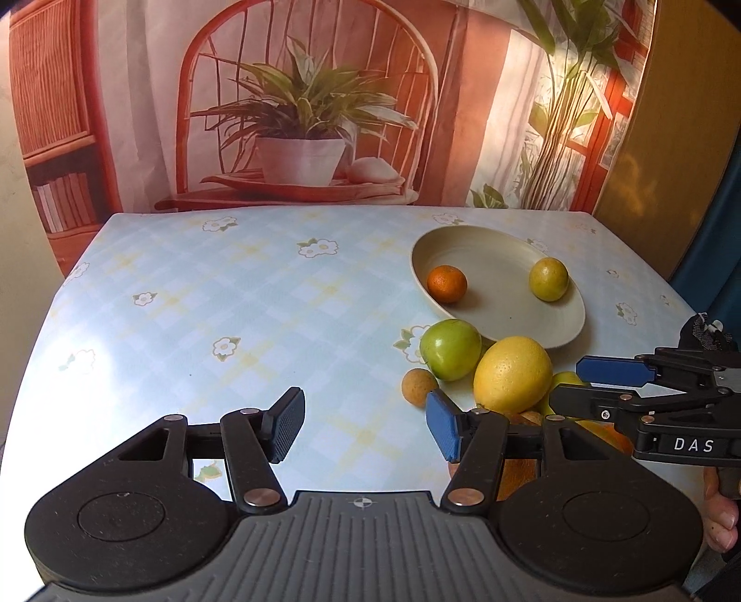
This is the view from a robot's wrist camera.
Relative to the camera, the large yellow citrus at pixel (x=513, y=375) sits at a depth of 217 millimeters.
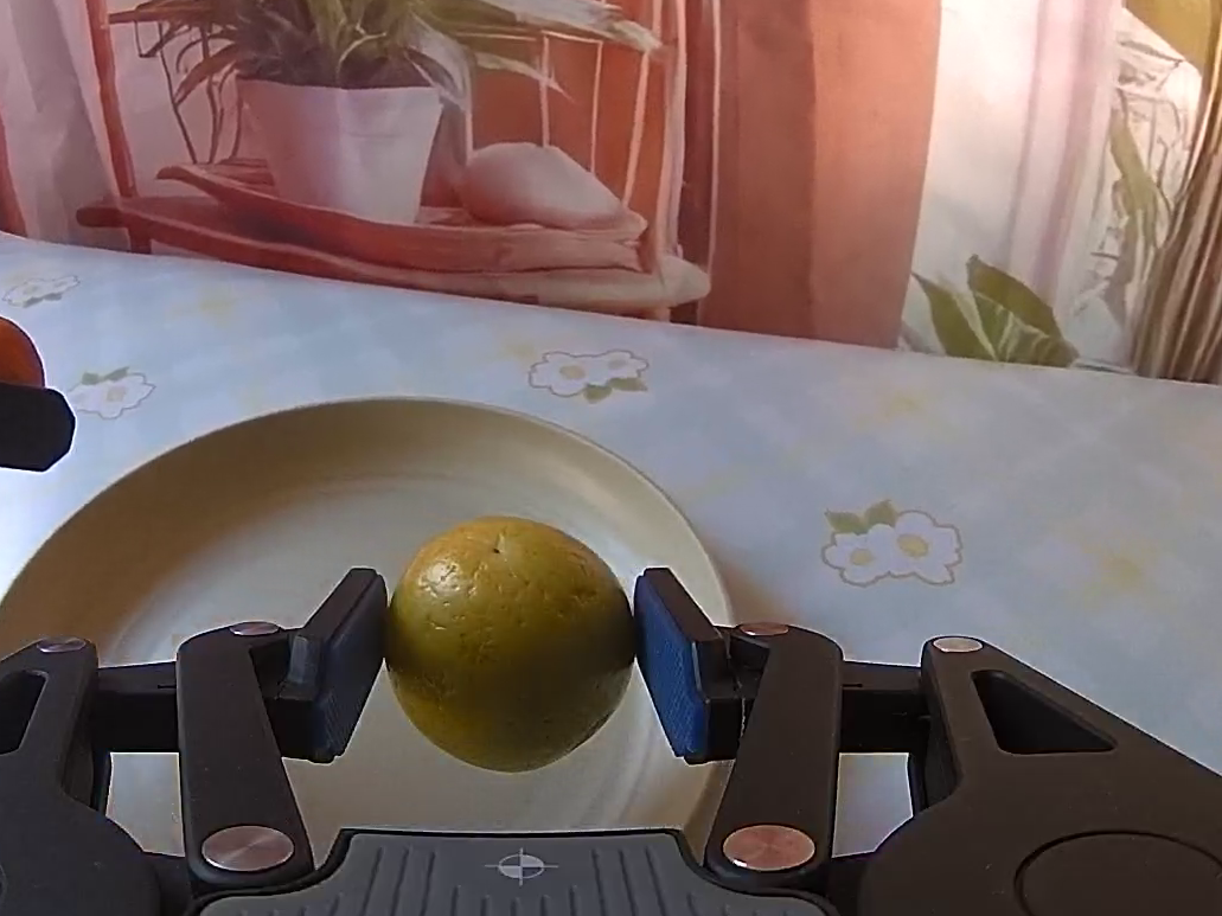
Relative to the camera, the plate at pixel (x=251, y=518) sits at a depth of 267 millimeters.
